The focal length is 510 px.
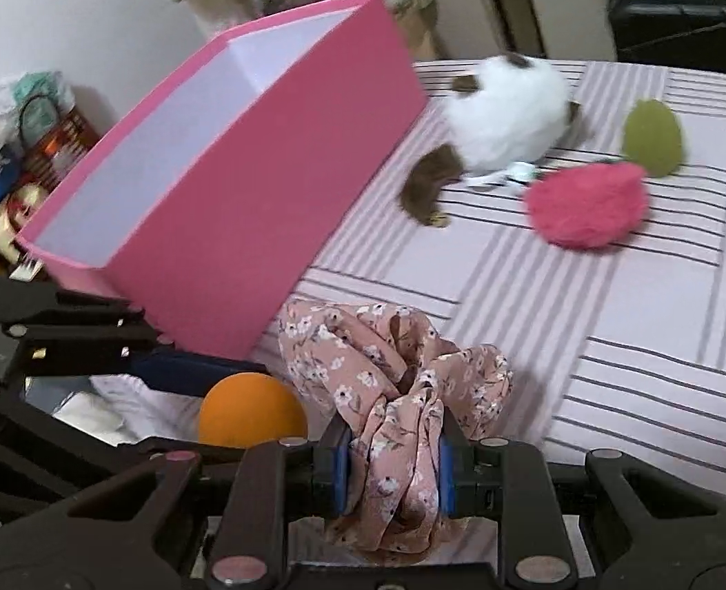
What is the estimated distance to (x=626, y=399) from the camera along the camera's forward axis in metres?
0.19

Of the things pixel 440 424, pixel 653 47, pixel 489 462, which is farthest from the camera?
pixel 653 47

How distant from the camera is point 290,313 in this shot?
0.16 meters

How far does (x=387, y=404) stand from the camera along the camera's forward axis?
0.13 metres

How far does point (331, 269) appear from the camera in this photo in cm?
32.3

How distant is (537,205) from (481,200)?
0.197ft

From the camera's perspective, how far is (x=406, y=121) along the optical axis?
1.277 ft

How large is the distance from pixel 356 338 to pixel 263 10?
4.988ft

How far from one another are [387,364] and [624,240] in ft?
0.56

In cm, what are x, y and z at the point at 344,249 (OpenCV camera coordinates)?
(-1.2, -2.9, 33.0)

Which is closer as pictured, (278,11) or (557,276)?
(557,276)

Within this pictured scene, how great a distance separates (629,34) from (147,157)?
0.76 m

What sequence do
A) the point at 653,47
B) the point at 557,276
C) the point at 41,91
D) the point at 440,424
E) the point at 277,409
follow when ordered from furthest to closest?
the point at 41,91 > the point at 653,47 > the point at 557,276 > the point at 277,409 > the point at 440,424

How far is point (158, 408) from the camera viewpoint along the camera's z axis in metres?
0.31

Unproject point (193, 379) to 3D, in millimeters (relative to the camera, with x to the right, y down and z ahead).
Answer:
(-68, 33, 194)

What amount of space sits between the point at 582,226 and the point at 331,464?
18.8 cm

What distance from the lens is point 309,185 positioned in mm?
320

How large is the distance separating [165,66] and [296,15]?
4.009ft

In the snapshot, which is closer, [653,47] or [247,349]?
[247,349]

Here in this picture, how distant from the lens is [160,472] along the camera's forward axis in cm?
8.6

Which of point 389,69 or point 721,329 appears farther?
point 389,69

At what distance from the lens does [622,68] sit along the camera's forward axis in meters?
0.34

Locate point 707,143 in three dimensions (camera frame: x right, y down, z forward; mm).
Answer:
(215, -98, 259)
